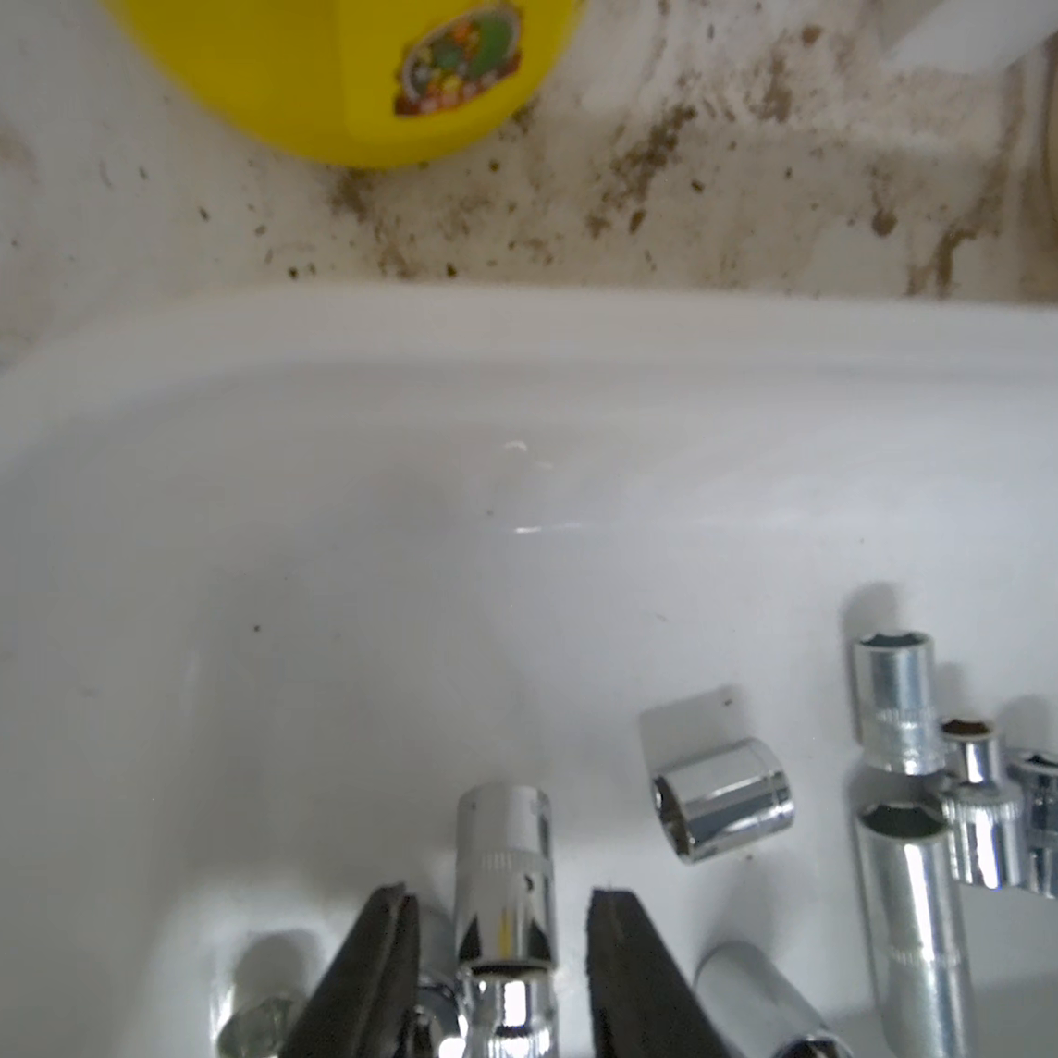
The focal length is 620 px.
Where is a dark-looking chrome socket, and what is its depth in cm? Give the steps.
Pixel: (722, 799)
Edges: (660, 821), (785, 777)
Size in the image = sqrt((785 - 660)^2 + (821 - 777)^2) = 133 px
Physical size ≈ 2.5 cm
Depth = focal length * physical size / size in the image = 620 * 2.5 / 133 = 11.7 cm
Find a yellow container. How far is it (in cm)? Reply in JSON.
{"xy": [358, 82], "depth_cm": 6.8}
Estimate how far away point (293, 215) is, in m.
0.094
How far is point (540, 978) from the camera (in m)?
0.106
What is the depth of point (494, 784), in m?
0.117
